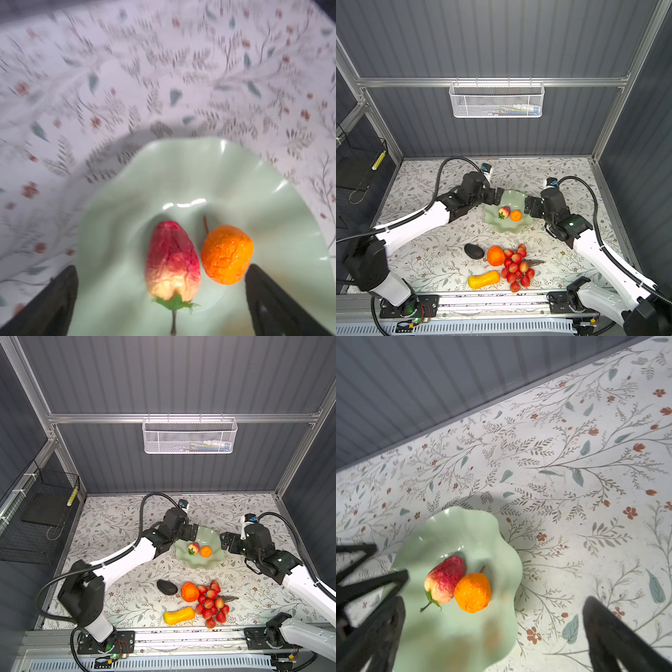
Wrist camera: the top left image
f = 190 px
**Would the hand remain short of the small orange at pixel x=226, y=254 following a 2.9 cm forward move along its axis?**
yes

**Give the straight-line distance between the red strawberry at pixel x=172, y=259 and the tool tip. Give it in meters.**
Estimated at 0.076 m.

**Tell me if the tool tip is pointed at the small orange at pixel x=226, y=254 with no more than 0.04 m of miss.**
no

